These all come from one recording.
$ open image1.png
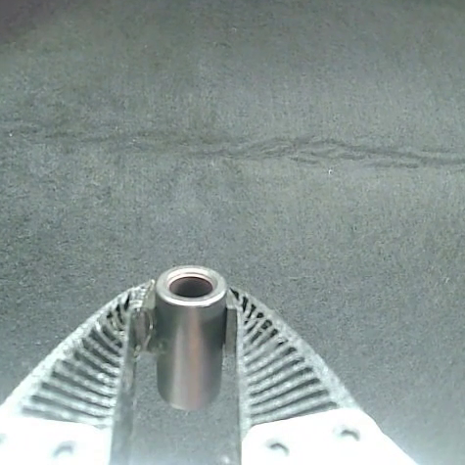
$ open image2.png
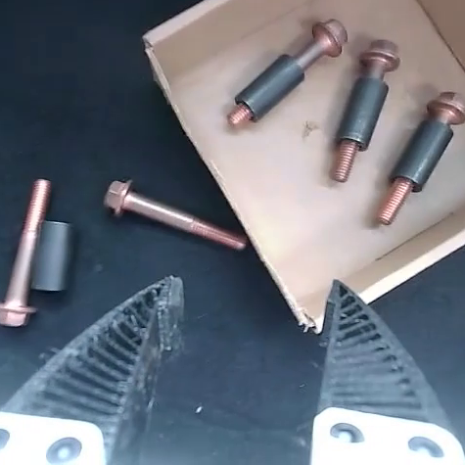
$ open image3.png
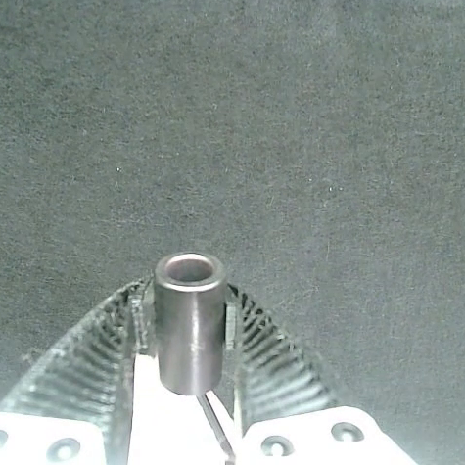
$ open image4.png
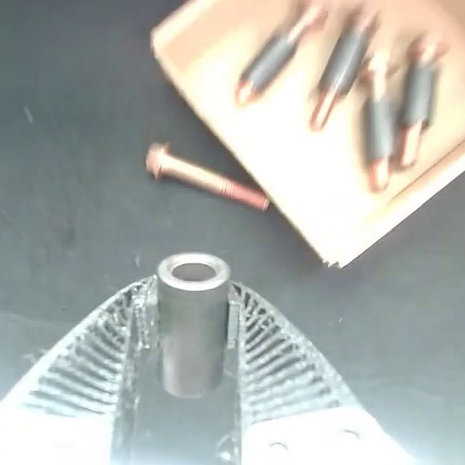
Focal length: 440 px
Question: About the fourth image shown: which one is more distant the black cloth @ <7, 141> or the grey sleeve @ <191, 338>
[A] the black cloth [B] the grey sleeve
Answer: A

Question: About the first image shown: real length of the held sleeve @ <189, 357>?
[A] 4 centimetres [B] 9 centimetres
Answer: A

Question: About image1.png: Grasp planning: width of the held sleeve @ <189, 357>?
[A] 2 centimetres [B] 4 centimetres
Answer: A

